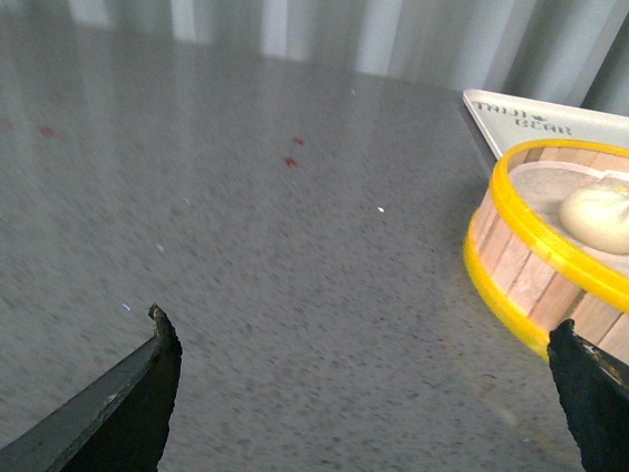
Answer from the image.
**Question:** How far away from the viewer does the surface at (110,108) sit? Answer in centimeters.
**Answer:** ~39.5 centimeters

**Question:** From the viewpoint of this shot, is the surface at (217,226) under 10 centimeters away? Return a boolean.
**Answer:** false

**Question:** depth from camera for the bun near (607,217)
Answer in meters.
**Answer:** ~0.290 meters

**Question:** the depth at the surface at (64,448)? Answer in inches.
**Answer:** ~2.5 inches

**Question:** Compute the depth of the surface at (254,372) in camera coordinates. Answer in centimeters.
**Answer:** ~20.4 centimeters

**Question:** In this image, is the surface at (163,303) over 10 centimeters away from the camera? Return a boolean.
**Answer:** true

